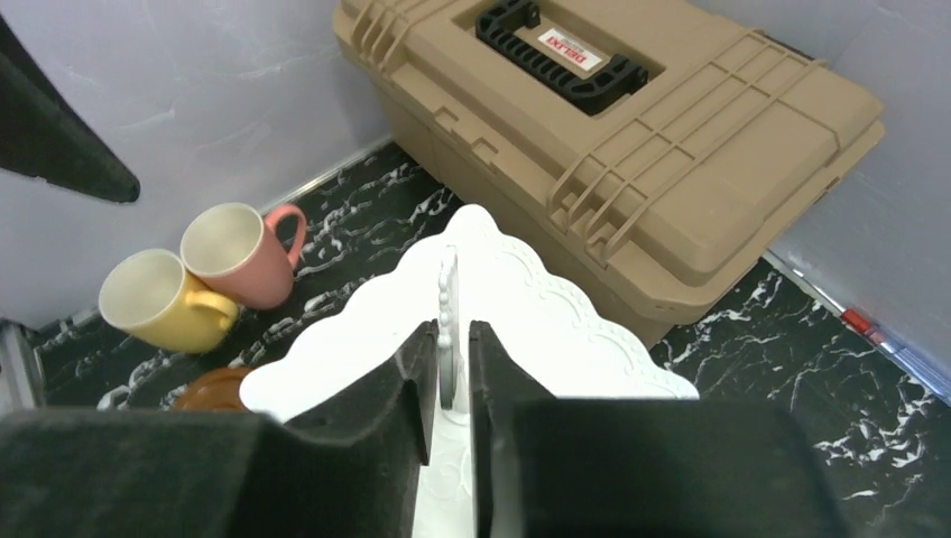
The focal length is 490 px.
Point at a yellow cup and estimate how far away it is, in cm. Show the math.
Location: (159, 305)
Opposite edges: (143, 339), (188, 272)
Span in the image = √((188 − 143)² + (339 − 272)²) = 81 px
True span ≈ 7.4 cm
Depth = focal length × true span ÷ span in the image = 490 × 7.4 ÷ 81 = 44.8 cm
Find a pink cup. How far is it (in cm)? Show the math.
Location: (232, 252)
Opposite edges: (229, 296), (251, 207)
Span in the image = √((251 − 229)² + (296 − 207)²) = 92 px
True span ≈ 9.0 cm
Depth = focal length × true span ÷ span in the image = 490 × 9.0 ÷ 92 = 47.9 cm
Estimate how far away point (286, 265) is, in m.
0.517
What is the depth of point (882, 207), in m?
0.420
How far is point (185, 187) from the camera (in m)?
0.572
